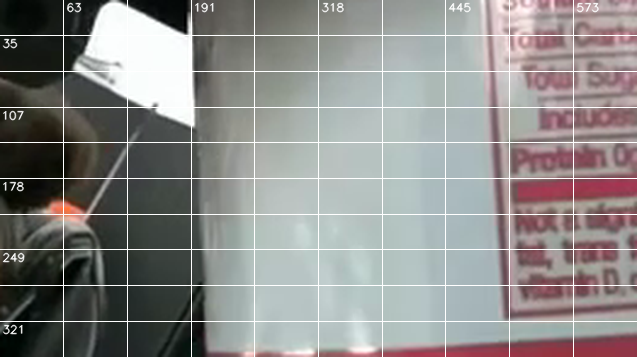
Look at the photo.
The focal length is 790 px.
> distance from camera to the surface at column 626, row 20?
2.4 inches
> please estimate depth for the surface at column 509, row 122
2.4 inches
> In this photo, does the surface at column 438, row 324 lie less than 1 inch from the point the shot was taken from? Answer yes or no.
No
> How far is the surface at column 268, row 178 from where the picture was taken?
2.7 inches
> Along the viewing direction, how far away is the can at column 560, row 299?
2.2 inches
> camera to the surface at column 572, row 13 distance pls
2.4 inches
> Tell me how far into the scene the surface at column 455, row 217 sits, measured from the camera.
2.4 inches
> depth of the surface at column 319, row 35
2.6 inches
